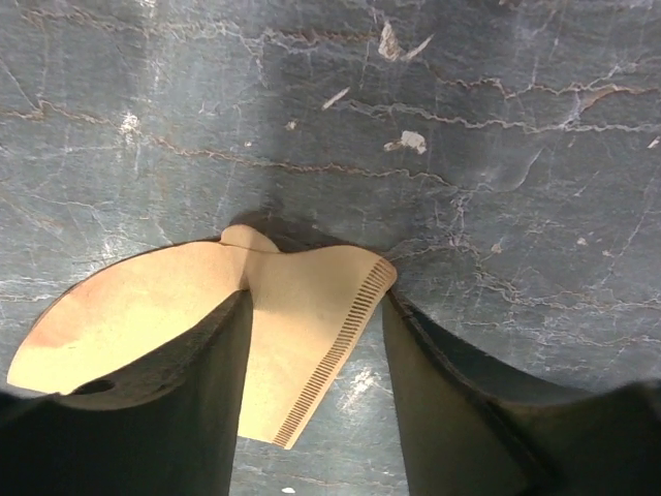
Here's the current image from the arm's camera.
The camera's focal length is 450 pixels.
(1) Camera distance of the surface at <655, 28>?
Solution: Looks like 10 cm.
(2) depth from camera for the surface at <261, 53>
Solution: 10 cm, roughly.
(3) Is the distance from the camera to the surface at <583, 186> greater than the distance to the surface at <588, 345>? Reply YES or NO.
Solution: NO
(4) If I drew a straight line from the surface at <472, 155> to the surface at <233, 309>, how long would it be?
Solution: Approximately 8 cm.
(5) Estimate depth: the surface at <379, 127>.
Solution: Its depth is about 11 cm.
